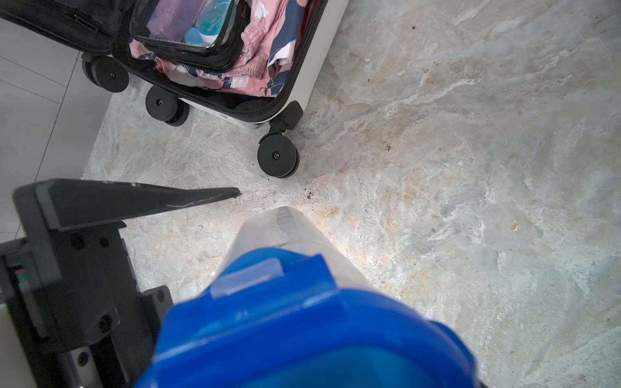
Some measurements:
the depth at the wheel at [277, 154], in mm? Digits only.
323
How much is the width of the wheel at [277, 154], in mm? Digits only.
63
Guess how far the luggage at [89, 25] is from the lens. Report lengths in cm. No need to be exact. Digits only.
36
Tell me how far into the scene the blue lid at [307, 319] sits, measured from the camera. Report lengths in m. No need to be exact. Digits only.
0.06
